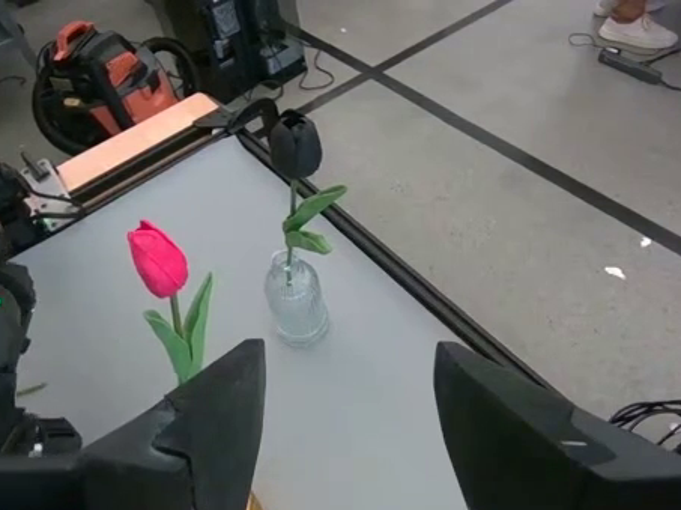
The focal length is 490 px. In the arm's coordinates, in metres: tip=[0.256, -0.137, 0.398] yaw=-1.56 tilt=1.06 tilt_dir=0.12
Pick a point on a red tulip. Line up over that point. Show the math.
Red tulip: pixel (160, 261)
Where the gripper would land: below the picture
Offset right in the picture ≈ -0.115 m
Offset up in the picture ≈ 0.125 m
Picture right, in the arm's axes = (cos(yaw), sin(yaw)) = (cos(-1.56), sin(-1.56)) = (0.011, -1.000)
Picture up, in the arm's axes = (-sin(yaw), cos(yaw)) = (1.000, 0.011)
Move = offset right * picture right + offset up * picture up = -0.115 * (0.011, -1.000) + 0.125 * (1.000, 0.011) = (0.124, 0.116) m
Target = tip + move = (0.256, -0.137) + (0.124, 0.116) = (0.380, -0.021) m
Distance to move = sqrt(0.124^2 + 0.116^2) = 0.170 m
Lined up already (within 0.02 m)? 0.170 >= 0.02, so no
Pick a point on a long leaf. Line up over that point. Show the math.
Long leaf: pixel (310, 241)
Where the gripper would land: below the picture
Offset right in the picture ≈ -0.045 m
Offset up in the picture ≈ 0.211 m
Picture right, in the arm's axes = (cos(yaw), sin(yaw)) = (cos(-1.56), sin(-1.56)) = (0.011, -1.000)
Picture up, in the arm's axes = (-sin(yaw), cos(yaw)) = (1.000, 0.011)
Move = offset right * picture right + offset up * picture up = -0.045 * (0.011, -1.000) + 0.211 * (1.000, 0.011) = (0.211, 0.047) m
Target = tip + move = (0.256, -0.137) + (0.211, 0.047) = (0.467, -0.090) m
Distance to move = sqrt(0.211^2 + 0.047^2) = 0.216 m
Lined up already (within 0.02 m)? 0.216 >= 0.02, so no
